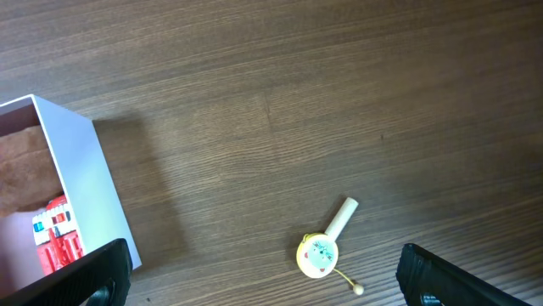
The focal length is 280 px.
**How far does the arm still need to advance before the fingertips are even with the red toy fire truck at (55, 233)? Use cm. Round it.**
13 cm

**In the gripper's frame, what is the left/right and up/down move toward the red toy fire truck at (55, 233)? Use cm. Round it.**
left by 20 cm / down by 10 cm

